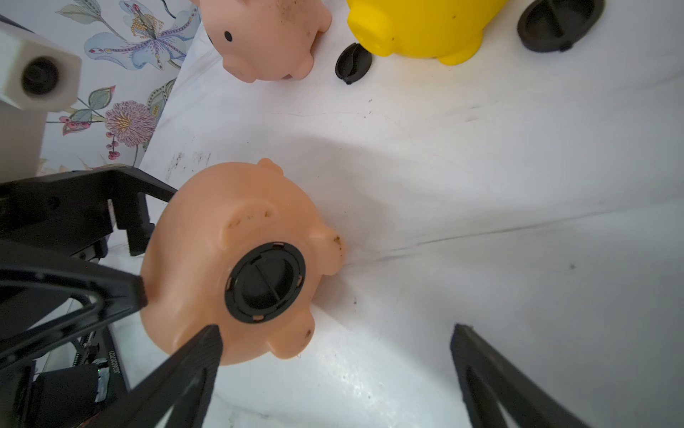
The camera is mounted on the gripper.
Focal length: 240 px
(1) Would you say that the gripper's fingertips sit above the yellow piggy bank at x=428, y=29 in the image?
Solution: no
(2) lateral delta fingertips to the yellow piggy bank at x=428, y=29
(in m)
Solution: right by 0.049 m
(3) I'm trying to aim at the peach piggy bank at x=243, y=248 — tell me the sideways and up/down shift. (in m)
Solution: left by 0.041 m and up by 0.024 m
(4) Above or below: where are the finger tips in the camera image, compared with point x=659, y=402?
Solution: above
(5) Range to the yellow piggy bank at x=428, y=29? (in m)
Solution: about 0.125 m
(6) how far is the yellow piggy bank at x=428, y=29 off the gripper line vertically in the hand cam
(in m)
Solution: up by 0.109 m
